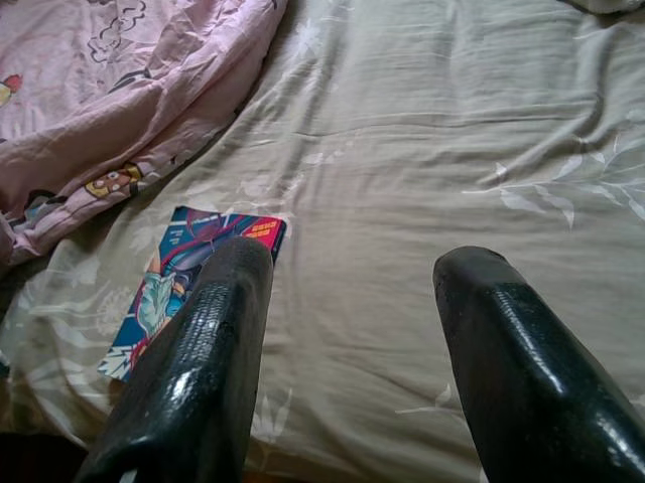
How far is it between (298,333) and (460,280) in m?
0.32

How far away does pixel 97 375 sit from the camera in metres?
0.44

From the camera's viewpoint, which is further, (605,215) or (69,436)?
(69,436)

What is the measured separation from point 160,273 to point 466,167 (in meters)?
0.36

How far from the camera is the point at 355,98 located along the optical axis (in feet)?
1.71

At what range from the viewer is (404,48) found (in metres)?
0.54

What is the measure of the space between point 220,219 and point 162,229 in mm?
86

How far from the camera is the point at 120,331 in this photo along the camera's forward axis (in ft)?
1.48

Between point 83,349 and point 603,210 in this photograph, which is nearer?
point 603,210

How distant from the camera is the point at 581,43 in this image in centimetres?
45.8

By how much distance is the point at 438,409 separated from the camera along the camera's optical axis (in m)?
0.33

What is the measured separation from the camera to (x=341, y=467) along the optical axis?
352 millimetres

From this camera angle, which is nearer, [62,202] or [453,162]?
[453,162]

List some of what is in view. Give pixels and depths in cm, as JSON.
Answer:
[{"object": "colourful booklet", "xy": [165, 293], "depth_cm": 45.6}]

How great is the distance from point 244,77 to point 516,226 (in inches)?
16.10

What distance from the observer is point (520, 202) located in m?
0.39

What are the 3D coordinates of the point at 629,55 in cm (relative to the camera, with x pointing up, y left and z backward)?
(20.1, -33.4, -43.3)

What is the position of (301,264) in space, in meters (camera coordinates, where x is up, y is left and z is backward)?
(-0.025, 0.022, -0.430)
